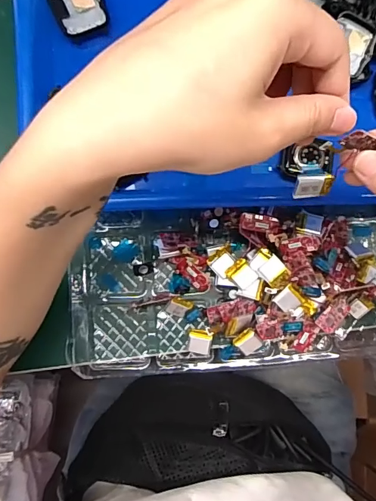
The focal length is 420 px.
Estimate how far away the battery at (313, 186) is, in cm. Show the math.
Opposite edges: (294, 187), (331, 185)
Physical size: about 2.1 cm
Apparent size = sqrt((331 - 294)^2 + (187 - 185)^2) = 37 px
Depth = focal length * physical size / apparent size = 420 * 2.1 / 37 = 23.8 cm
